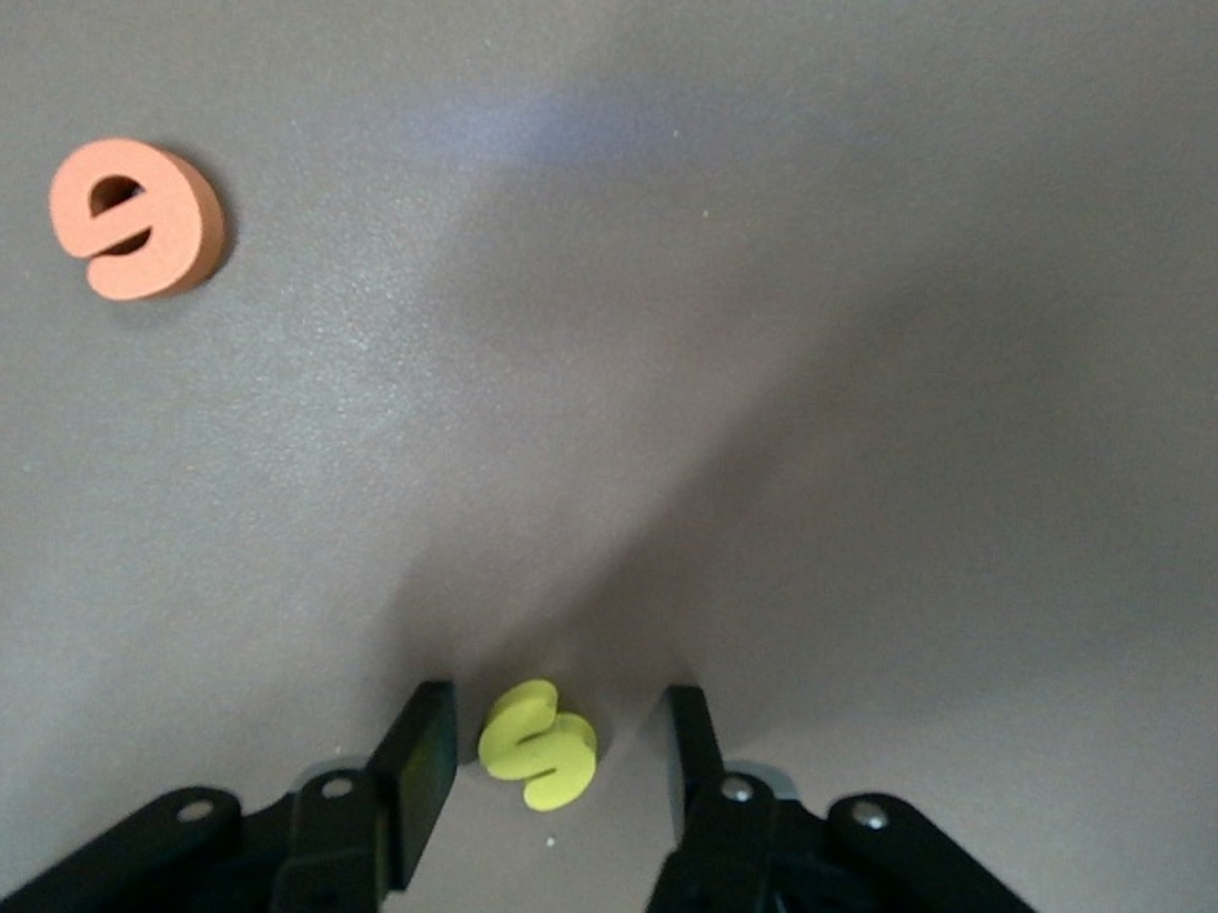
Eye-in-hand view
### Compute the depth of the orange round letter in camera coordinates.
A: 208 millimeters B: 127 millimeters
B: 127 millimeters

### From this photo, how wide is the orange round letter?
A: 49 millimeters B: 28 millimeters
B: 28 millimeters

